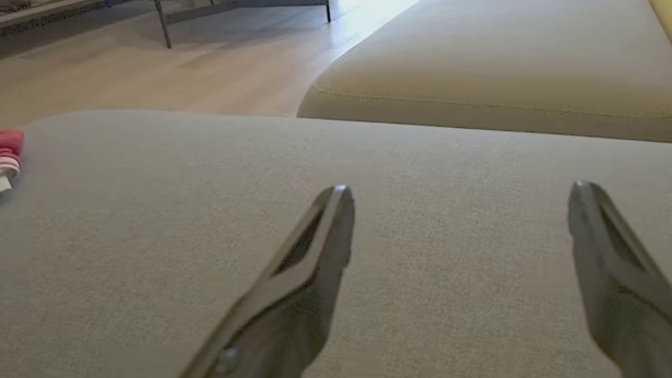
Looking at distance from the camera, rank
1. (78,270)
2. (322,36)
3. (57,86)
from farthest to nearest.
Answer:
(322,36) → (57,86) → (78,270)

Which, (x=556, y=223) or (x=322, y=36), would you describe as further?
(x=322, y=36)

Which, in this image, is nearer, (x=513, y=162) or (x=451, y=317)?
(x=451, y=317)

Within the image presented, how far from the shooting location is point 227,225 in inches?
15.61

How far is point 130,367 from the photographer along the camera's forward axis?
30.4 cm

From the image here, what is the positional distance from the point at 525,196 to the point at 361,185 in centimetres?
12.5

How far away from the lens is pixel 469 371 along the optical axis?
0.259 metres

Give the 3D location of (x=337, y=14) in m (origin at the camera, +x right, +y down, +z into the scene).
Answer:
(0.006, -0.893, 2.774)

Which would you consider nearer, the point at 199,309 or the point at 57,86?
the point at 199,309

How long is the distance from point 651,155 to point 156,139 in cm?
46.1

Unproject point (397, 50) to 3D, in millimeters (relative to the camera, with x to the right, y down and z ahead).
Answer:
(93, -213, 820)

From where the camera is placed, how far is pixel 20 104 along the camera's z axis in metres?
1.943

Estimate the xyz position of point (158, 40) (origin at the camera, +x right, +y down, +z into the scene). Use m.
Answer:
(-0.755, -0.650, 2.520)

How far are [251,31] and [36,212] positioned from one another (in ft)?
7.374

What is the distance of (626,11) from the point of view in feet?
3.256

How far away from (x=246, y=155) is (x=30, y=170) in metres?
0.185

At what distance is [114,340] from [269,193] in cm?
14.7

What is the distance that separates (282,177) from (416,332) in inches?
7.95

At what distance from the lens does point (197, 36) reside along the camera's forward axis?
2.552 metres

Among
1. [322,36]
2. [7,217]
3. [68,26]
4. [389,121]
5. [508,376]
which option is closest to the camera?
[508,376]

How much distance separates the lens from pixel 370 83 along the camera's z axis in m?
0.764

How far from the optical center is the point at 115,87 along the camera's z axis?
2.009 meters

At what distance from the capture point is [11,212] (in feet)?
1.502
